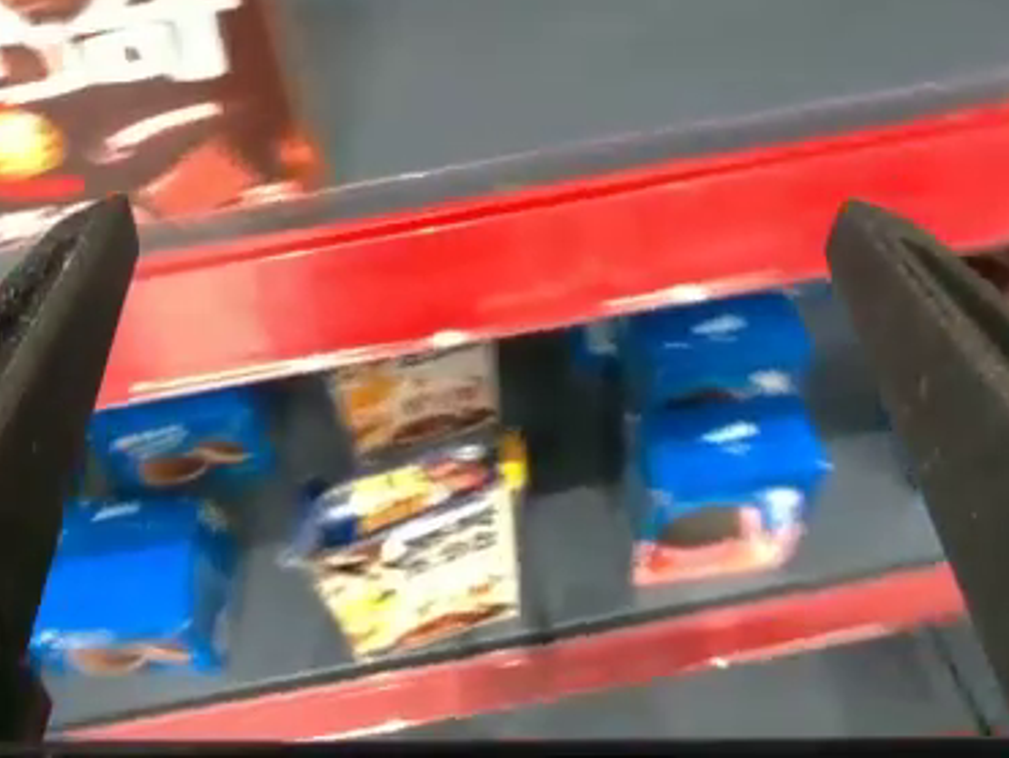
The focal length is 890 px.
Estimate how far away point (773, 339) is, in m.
0.516
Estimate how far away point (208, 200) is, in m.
0.224
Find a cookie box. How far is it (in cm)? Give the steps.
Pixel: (134, 593)
Edge pixels: (132, 500), (132, 672)
Apparent size = 672 − 500 = 172 px
Real size ≈ 10.1 cm
Distance from the camera = focal length × real size ÷ apparent size = 890 × 10.1 ÷ 172 = 52.3 cm
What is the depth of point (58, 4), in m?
0.180
